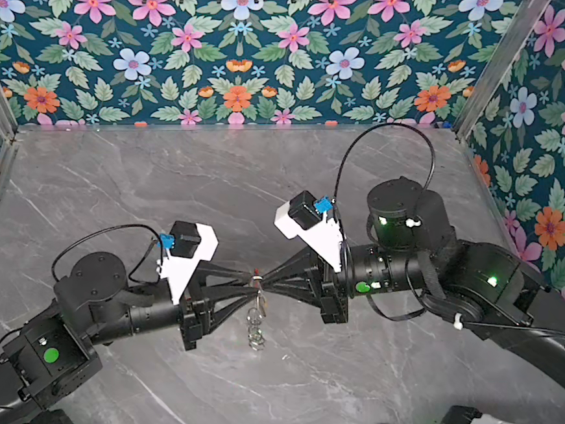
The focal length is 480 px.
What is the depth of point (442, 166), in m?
1.159
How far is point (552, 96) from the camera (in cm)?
95.1
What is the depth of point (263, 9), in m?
1.014
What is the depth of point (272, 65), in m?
1.131
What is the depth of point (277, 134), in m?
1.222
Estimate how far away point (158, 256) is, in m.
0.522
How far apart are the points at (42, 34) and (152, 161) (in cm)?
37.9
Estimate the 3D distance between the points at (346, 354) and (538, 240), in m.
0.494
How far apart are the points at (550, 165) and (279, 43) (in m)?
0.611
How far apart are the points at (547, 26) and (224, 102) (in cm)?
70.7
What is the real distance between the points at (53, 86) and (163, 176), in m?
0.352
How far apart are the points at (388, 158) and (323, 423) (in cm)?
64.2
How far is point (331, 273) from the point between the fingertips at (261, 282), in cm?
10.8
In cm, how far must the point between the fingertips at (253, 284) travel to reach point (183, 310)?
11.0
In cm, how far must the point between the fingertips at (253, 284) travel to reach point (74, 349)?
22.2
